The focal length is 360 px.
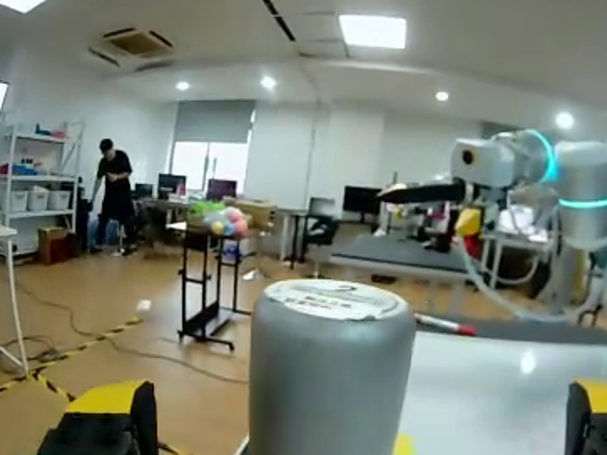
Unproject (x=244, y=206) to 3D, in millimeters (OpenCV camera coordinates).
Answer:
(-453, -160, 2704)

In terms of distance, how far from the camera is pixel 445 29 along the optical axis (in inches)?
102.98

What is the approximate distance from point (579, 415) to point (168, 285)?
3.687 metres

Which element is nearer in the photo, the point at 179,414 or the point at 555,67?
the point at 179,414

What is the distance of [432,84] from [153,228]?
4.192m

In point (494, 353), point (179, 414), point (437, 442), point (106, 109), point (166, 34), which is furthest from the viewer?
point (106, 109)

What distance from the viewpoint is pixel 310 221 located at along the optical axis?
477.3 cm

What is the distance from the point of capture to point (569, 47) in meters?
2.172

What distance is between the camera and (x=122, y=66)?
408.8 centimetres

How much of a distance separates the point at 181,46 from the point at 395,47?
7.937ft

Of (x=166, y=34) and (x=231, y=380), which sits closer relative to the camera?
(x=231, y=380)

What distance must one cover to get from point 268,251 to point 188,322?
9.464 ft

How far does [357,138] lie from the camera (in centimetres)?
485.9

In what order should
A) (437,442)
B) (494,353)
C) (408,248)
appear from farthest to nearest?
(408,248) → (494,353) → (437,442)

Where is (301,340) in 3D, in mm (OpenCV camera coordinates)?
(-1, 27, 83)

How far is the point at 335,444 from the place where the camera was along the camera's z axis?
8.3 cm

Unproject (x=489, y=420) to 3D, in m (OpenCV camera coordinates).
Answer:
(0.202, 0.222, 0.318)

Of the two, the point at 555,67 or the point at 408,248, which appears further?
the point at 555,67

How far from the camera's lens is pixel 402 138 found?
4.709 metres

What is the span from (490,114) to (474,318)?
460.8 centimetres

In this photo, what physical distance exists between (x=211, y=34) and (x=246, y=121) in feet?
6.319

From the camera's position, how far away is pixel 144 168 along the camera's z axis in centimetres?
531.5

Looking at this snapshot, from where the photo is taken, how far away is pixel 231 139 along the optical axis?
5.231 metres
